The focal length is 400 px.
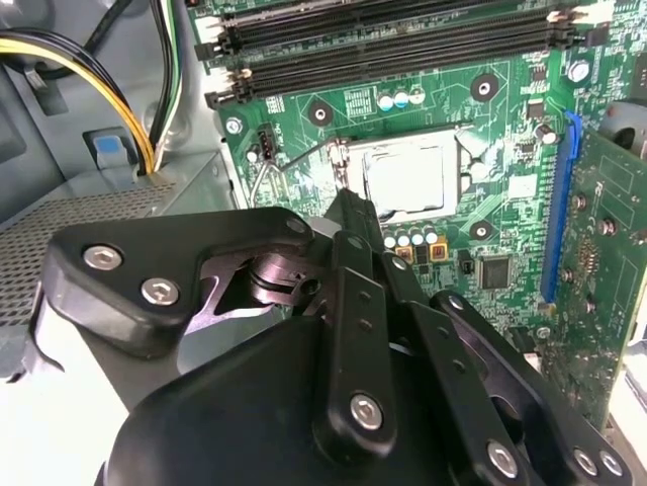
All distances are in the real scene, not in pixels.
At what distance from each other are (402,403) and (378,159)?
14.1 centimetres

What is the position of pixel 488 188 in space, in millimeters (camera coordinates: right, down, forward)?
(86, -27, 206)

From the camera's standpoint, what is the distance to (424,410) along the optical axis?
3.05 inches

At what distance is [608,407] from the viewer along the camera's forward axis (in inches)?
7.10

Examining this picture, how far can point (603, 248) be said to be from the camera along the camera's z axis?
6.48 inches

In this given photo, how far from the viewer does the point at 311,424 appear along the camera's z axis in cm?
6.5

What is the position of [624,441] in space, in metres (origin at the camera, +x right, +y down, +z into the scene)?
(0.153, 0.102, 0.201)

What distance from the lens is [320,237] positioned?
127 mm

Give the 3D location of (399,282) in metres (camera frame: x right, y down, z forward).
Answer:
(0.022, 0.012, 0.115)

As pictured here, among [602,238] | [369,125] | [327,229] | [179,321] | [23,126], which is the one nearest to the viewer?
[179,321]

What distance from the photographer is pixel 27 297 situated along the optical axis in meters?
0.121

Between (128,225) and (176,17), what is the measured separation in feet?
0.457

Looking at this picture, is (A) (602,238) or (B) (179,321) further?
(A) (602,238)

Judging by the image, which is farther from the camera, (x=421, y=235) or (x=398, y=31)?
(x=421, y=235)

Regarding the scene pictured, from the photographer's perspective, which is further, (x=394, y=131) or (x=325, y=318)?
(x=394, y=131)

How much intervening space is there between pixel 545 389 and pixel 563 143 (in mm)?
133

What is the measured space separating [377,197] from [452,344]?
4.93 inches

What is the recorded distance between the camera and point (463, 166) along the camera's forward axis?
0.657 ft

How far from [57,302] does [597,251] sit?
0.193 meters

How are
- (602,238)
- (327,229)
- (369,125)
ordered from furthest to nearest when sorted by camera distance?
(369,125)
(602,238)
(327,229)

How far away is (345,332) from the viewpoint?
0.079 m

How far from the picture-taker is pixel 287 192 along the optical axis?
0.219 m

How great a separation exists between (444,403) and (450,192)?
0.147m
